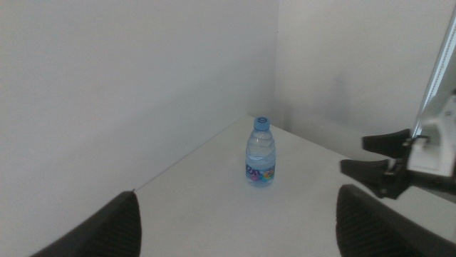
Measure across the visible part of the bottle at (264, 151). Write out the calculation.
Physical size ≈ 6.0 cm
Endpoints: (246, 151), (275, 151)
Size in pixels = 275 - 246 = 29 px
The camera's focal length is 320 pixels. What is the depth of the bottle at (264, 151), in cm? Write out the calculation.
Depth = focal length * physical size / size in pixels = 320 * 6.0 / 29 = 66.2 cm
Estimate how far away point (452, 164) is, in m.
0.386
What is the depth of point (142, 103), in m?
0.670
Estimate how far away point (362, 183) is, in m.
0.452
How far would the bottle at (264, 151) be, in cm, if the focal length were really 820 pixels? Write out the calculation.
Depth = focal length * physical size / size in pixels = 820 * 6.0 / 29 = 169.7 cm
